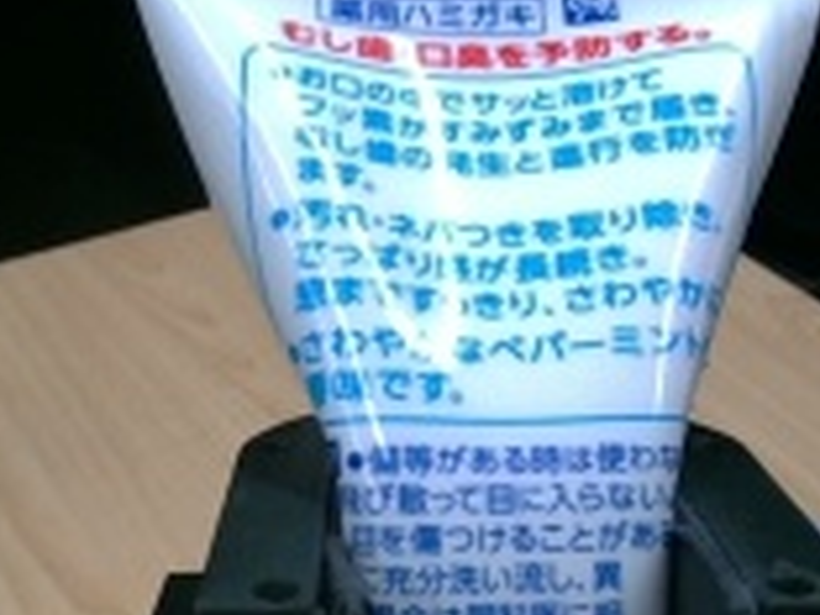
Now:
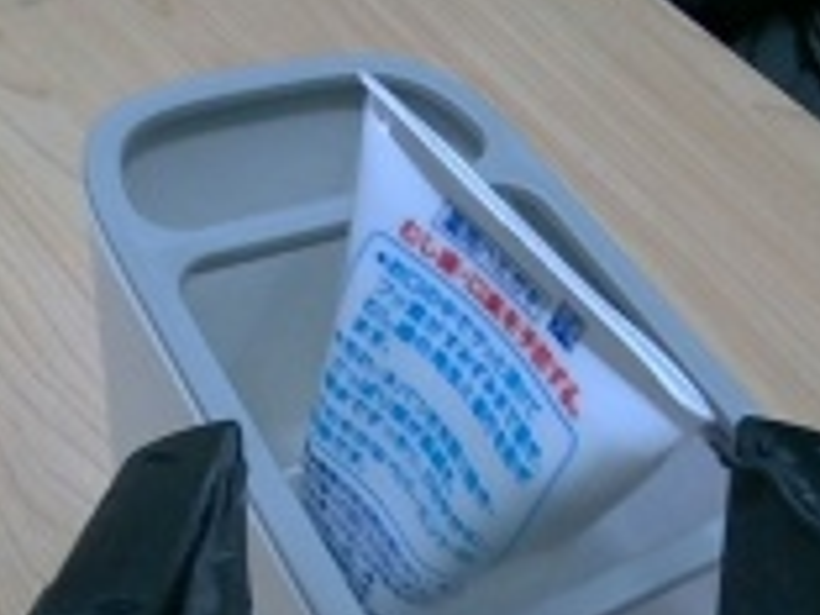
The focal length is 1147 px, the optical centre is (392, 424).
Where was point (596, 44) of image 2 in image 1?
out of view
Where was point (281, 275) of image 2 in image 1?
out of view
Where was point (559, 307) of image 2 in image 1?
moved
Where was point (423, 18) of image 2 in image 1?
hidden
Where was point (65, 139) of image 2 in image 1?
hidden
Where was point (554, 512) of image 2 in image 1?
moved
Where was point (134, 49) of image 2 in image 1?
hidden
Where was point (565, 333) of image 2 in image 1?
moved
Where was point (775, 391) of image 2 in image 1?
out of view
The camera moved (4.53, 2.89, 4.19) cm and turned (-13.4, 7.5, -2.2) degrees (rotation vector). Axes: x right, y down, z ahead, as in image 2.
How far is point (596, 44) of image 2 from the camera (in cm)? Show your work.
Match in image 1: out of view, so can't triangulate
Depth by eye ≈ 43.7 cm
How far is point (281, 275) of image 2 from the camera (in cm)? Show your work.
Match in image 1: out of view, so can't triangulate
Depth by eye ≈ 18.5 cm
